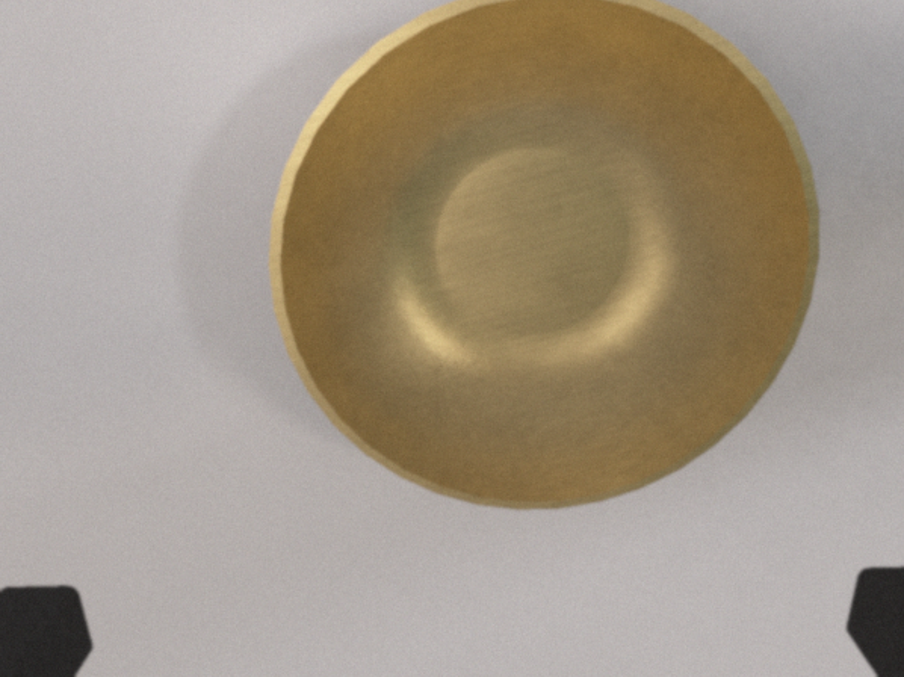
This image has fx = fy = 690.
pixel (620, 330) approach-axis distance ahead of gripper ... 0.141 meters
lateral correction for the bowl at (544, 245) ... right 0.025 meters
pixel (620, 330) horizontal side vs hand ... right
